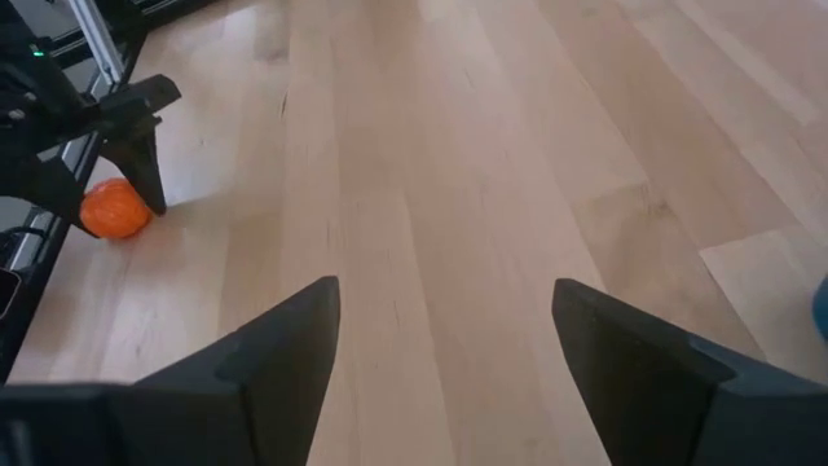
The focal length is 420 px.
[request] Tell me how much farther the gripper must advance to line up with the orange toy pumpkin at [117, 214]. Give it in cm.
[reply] 22.9 cm
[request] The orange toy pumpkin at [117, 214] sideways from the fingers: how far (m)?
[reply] left by 0.254 m
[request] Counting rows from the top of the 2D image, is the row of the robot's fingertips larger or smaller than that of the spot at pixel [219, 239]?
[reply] larger
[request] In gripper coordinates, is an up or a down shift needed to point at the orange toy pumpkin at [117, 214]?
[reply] down
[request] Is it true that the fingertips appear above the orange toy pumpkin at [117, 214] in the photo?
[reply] no
